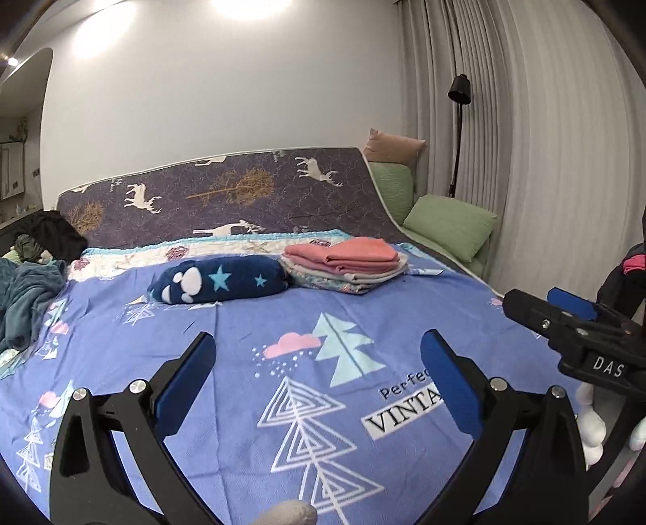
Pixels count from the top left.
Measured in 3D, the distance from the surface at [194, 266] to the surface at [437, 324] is 544 mm.
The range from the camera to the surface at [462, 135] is 1172 mm.
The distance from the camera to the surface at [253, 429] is 227 mm.
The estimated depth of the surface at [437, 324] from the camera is 416 mm.
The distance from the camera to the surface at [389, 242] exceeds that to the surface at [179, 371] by 1041 mm.
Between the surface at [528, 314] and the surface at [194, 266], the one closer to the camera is the surface at [528, 314].
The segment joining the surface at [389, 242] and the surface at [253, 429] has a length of 1010 mm.
